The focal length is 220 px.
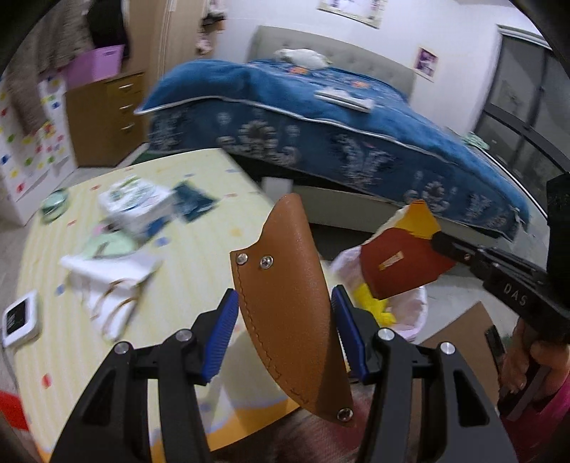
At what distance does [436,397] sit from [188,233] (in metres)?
0.283

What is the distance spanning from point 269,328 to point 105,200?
280mm

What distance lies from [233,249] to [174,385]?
0.704 feet

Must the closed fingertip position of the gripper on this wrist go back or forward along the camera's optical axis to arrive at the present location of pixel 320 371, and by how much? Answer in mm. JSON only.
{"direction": "back", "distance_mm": 37}

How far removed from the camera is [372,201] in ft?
2.291

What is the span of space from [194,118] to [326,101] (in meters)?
0.345

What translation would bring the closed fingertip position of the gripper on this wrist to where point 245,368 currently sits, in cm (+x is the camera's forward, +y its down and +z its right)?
(3.7, 7.7, -3.4)

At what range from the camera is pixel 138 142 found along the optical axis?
1.209 m

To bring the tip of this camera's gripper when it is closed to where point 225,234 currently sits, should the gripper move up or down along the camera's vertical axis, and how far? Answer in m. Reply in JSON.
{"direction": "up", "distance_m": 0.042}

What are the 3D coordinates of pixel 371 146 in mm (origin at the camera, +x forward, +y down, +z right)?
(521, -256, 235)

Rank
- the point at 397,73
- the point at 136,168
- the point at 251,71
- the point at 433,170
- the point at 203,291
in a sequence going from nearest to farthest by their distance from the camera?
the point at 203,291, the point at 136,168, the point at 251,71, the point at 433,170, the point at 397,73

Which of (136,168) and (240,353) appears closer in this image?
(240,353)

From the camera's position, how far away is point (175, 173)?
35.2 cm

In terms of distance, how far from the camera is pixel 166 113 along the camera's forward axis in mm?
459

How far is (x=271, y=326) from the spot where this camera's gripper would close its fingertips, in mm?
23

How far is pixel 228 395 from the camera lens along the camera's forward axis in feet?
0.481

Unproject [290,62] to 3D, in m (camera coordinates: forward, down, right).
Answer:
(1.504, -1.615, 0.054)

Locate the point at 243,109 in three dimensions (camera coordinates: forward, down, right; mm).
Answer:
(465, -325, -100)

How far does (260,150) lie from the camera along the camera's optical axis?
555 mm

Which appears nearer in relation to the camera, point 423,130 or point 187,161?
point 187,161

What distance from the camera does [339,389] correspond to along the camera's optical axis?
0.087m

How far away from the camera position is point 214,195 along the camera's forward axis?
32.7 centimetres

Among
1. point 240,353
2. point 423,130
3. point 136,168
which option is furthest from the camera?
point 423,130

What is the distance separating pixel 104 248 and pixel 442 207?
0.937 meters

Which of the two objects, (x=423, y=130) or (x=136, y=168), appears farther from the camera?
(x=423, y=130)

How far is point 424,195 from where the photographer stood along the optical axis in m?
0.627

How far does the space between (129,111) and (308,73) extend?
1.462 m
